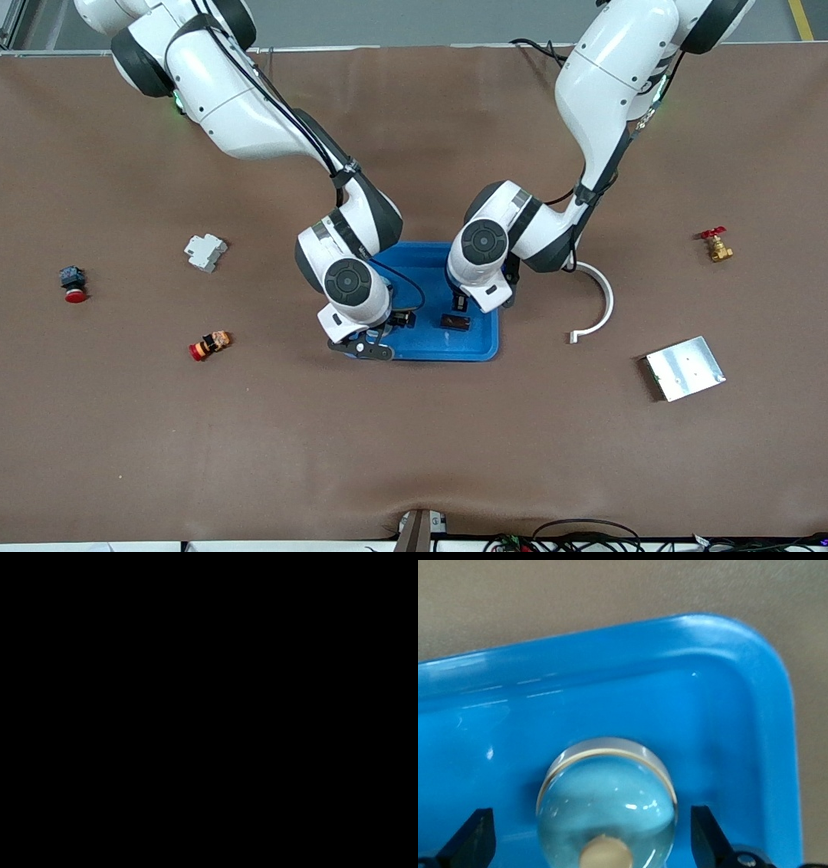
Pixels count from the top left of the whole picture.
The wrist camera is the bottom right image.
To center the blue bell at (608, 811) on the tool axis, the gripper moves 8mm right and 19mm up.
